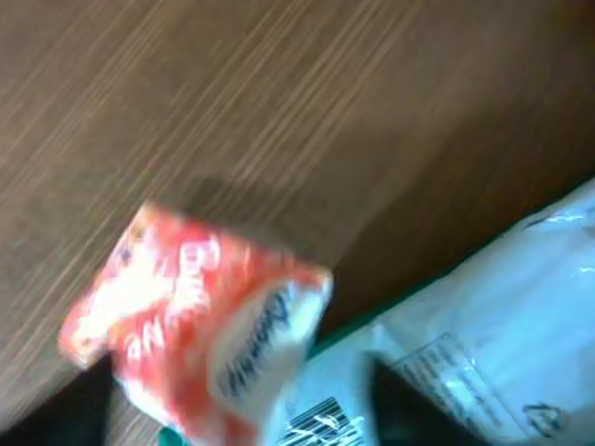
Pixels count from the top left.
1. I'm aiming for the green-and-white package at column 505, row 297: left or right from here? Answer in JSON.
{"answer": "right"}
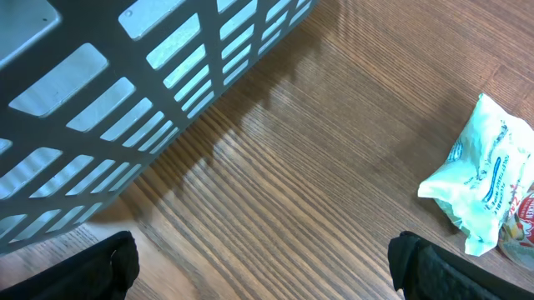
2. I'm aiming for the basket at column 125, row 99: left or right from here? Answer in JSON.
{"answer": "left"}
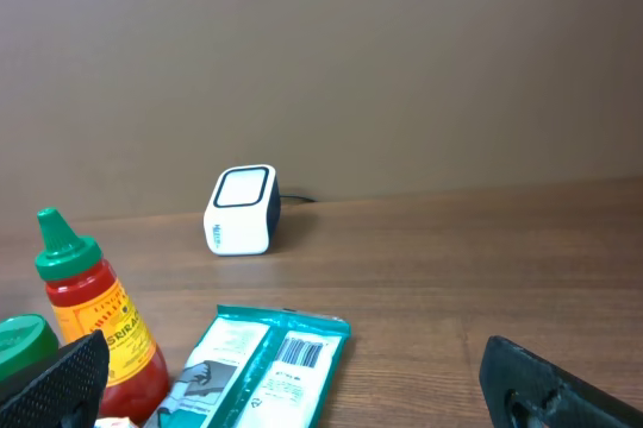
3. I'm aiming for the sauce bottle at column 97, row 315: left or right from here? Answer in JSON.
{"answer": "left"}
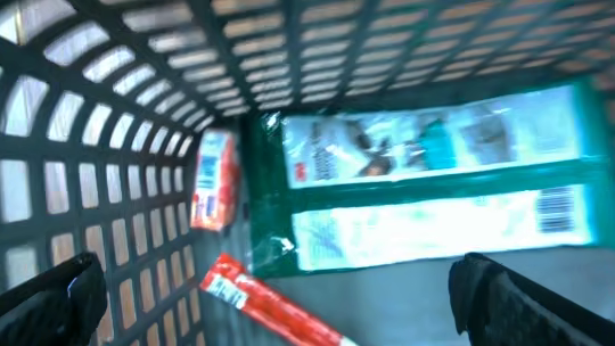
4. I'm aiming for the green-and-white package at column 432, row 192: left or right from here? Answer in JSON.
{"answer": "right"}
